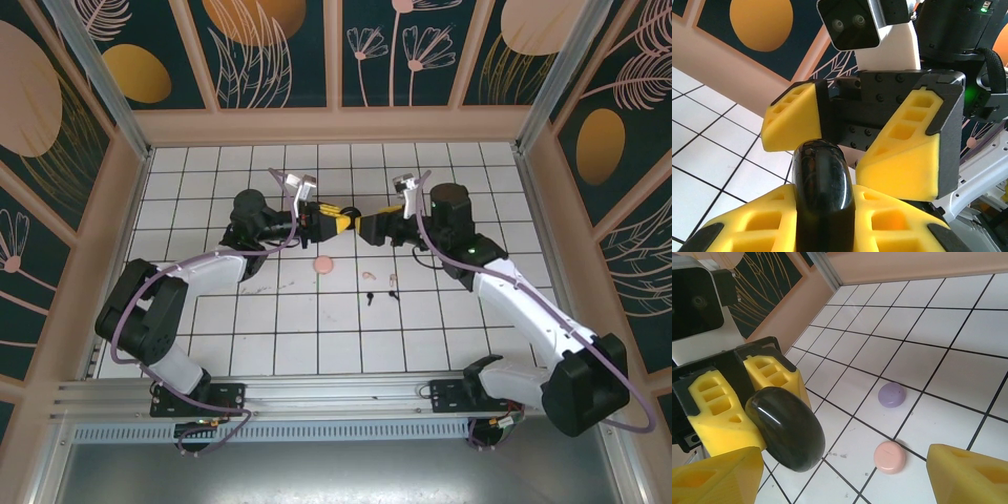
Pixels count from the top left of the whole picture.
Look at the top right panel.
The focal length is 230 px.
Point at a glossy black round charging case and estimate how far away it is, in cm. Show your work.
Position in the image: (822, 197)
Endpoints: (795, 197), (853, 194)
Apparent size = sqrt((853 - 795)^2 + (197 - 194)^2) = 58 px
True size: about 1.9 cm
Distance from the camera = focal length * true size / apparent size = 230 * 1.9 / 58 = 7.5 cm
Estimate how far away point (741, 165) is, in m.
0.453
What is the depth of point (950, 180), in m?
0.115
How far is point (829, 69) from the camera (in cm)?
66.8
